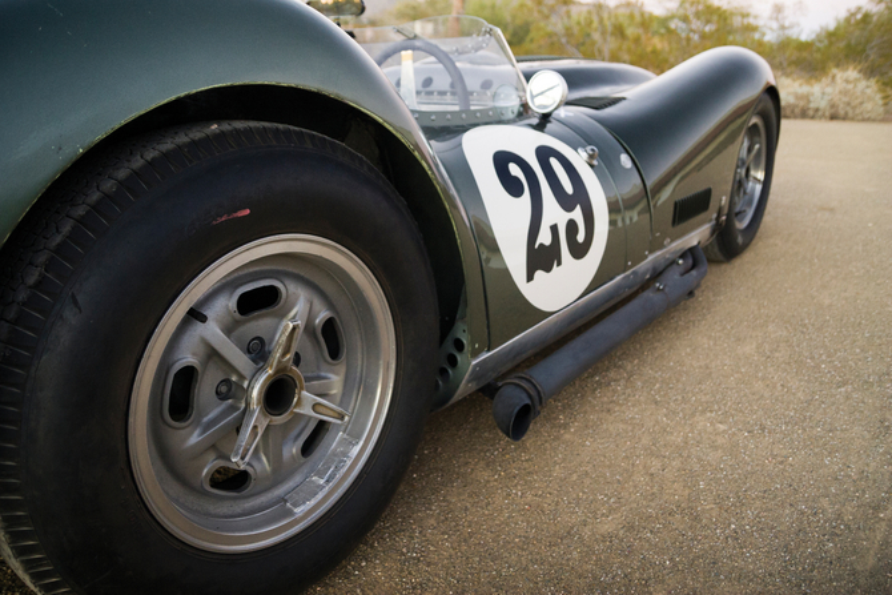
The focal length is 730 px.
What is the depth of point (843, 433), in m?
1.41
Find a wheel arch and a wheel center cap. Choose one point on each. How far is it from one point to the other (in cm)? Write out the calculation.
Wheel arch: pixel (336, 129), depth: about 109.2 cm
Wheel center cap: pixel (277, 393), depth: about 101.8 cm
Gap in the image plane: about 39.3 cm
Depth gap = 109.2 - 101.8 = 7.4 cm
Straight-line distance = sqrt(gap in the image plane^2 + depth gap^2) = sqrt(39.3^2 + 7.4^2) = 40.0 cm
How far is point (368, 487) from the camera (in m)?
1.08
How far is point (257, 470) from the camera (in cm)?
101.7
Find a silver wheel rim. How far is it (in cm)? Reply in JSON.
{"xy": [237, 378], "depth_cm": 98.2}
